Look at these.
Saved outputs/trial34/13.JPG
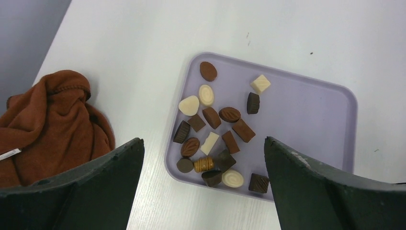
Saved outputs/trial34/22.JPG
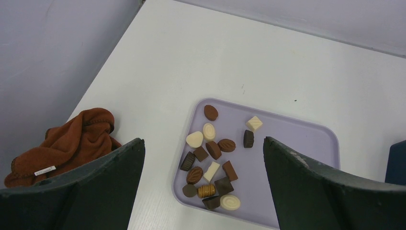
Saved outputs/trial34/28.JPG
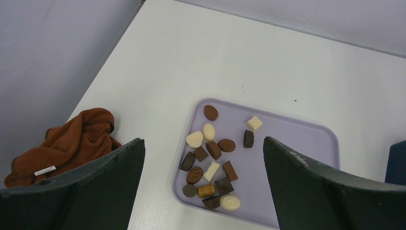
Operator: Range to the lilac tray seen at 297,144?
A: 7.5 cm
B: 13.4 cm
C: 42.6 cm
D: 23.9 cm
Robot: C: 42.6 cm
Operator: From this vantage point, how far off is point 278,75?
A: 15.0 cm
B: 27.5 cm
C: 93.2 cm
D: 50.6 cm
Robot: D: 50.6 cm
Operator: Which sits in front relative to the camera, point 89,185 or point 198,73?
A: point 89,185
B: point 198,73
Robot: A: point 89,185
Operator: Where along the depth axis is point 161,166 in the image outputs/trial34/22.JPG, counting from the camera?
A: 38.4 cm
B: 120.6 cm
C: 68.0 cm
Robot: A: 38.4 cm
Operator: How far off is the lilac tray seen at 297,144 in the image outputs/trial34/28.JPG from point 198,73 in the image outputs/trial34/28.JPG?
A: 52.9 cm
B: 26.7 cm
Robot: B: 26.7 cm
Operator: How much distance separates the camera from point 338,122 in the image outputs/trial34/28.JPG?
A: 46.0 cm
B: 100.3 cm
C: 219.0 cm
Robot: A: 46.0 cm
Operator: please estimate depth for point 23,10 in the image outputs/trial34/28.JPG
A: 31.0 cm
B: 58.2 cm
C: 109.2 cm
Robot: A: 31.0 cm
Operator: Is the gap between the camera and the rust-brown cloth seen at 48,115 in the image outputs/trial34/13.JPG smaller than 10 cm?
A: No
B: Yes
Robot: A: No
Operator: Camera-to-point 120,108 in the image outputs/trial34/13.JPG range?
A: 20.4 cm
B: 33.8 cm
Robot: B: 33.8 cm
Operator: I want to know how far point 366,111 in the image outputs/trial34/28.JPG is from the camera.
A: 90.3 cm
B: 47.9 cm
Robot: B: 47.9 cm
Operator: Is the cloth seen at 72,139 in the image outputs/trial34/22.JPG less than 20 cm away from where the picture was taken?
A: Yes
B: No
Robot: B: No
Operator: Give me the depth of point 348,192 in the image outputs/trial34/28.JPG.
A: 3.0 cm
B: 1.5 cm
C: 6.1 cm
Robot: C: 6.1 cm
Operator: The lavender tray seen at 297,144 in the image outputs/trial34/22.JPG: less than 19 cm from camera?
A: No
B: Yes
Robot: A: No
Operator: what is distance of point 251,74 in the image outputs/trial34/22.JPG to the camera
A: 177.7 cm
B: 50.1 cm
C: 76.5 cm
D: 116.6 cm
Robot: B: 50.1 cm
